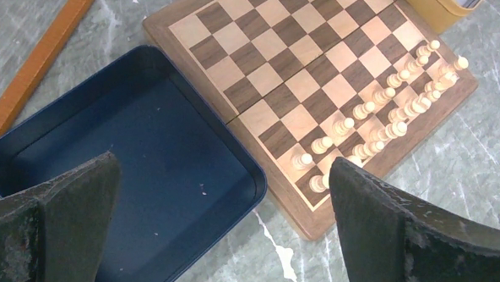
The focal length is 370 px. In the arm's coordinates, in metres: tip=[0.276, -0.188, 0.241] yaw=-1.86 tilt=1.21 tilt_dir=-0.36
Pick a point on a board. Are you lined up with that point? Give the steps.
Board: at (287, 43)
Where the gripper would land if lowered vertically: (192, 206)
Error right in the image ≈ 0.098 m
Error up in the image ≈ 0.177 m
Image right, in the arm's axes = (cos(yaw), sin(yaw)) = (cos(-1.86), sin(-1.86)) = (-0.285, -0.958)
Image up, in the arm's axes = (-sin(yaw), cos(yaw)) = (0.958, -0.285)
Move = error right * image right + error up * image up = 0.098 * (-0.285, -0.958) + 0.177 * (0.958, -0.285) = (0.142, -0.144) m
New position = tip + move = (0.276, -0.188) + (0.142, -0.144) = (0.418, -0.332) m
Distance to move = sqrt(0.142^2 + (-0.144)^2) = 0.202 m
Lined up (within 0.02 m)? 0.202 >= 0.02, so no
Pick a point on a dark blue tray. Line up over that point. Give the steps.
Dark blue tray: at (135, 114)
Where the gripper would land if lowered vertically: (192, 206)
Error right in the image ≈ -0.063 m
Error up in the image ≈ 0.092 m
Image right, in the arm's axes = (cos(yaw), sin(yaw)) = (cos(-1.86), sin(-1.86)) = (-0.285, -0.958)
Image up, in the arm's axes = (-sin(yaw), cos(yaw)) = (0.958, -0.285)
Move = error right * image right + error up * image up = -0.063 * (-0.285, -0.958) + 0.092 * (0.958, -0.285) = (0.106, 0.034) m
New position = tip + move = (0.276, -0.188) + (0.106, 0.034) = (0.382, -0.154) m
Distance to move = sqrt(0.106^2 + 0.034^2) = 0.111 m
Lined up before moving (within 0.02 m)? 0.111 >= 0.02, so no
